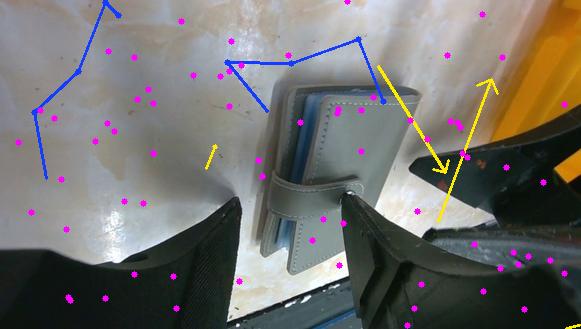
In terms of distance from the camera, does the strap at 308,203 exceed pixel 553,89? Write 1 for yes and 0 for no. 0
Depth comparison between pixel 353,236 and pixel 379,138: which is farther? Pixel 379,138.
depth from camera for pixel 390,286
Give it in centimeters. Its depth is about 7.3 cm.
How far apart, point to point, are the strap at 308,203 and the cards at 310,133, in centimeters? About 3.3 cm apart.
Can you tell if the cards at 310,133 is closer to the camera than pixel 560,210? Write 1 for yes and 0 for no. 1
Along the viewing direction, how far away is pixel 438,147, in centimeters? It's roughly 23.4 cm from the lens.
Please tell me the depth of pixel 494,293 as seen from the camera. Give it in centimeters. 4.0 cm, roughly.
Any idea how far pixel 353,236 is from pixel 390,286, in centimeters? They're about 4.6 cm apart.
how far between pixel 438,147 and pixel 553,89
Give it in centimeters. Straight line: 8.5 cm.
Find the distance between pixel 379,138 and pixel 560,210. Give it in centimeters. 13.1 cm
